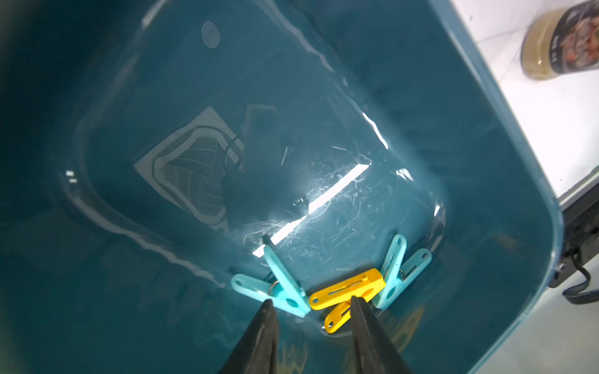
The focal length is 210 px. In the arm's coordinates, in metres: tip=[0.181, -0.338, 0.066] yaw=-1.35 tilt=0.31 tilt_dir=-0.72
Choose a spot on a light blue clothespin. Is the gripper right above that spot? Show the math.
Light blue clothespin: at (285, 287)
Where the gripper would land: (290, 246)
Gap right in the picture ≈ -0.005 m
Gap up in the picture ≈ -0.027 m
Picture right, in the arm's axes = (cos(yaw), sin(yaw)) = (cos(-1.35), sin(-1.35)) = (0.219, -0.976)
Picture up, in the arm's axes = (-sin(yaw), cos(yaw)) = (0.976, 0.219)
Move = gap right × picture right + gap up × picture up = -0.005 × (0.219, -0.976) + (-0.027) × (0.976, 0.219) = (-0.027, -0.001) m
New position = tip + move = (0.181, -0.338) + (-0.027, -0.001) = (0.154, -0.339) m
Length of the move = √((-0.027)² + (-0.001)²) = 0.027 m
Lined up (within 0.02 m)? 0.027 ≥ 0.02, so no
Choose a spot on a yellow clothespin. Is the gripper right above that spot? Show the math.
Yellow clothespin: at (347, 288)
Where the gripper would land: (290, 246)
Gap right in the picture ≈ 0.041 m
Gap up in the picture ≈ -0.040 m
Picture right, in the arm's axes = (cos(yaw), sin(yaw)) = (cos(-1.35), sin(-1.35)) = (0.219, -0.976)
Picture up, in the arm's axes = (-sin(yaw), cos(yaw)) = (0.976, 0.219)
Move = gap right × picture right + gap up × picture up = 0.041 × (0.219, -0.976) + (-0.040) × (0.976, 0.219) = (-0.030, -0.049) m
New position = tip + move = (0.181, -0.338) + (-0.030, -0.049) = (0.151, -0.387) m
Length of the move = √((-0.030)² + (-0.049)²) = 0.057 m
Lined up (within 0.02 m)? 0.057 ≥ 0.02, so no
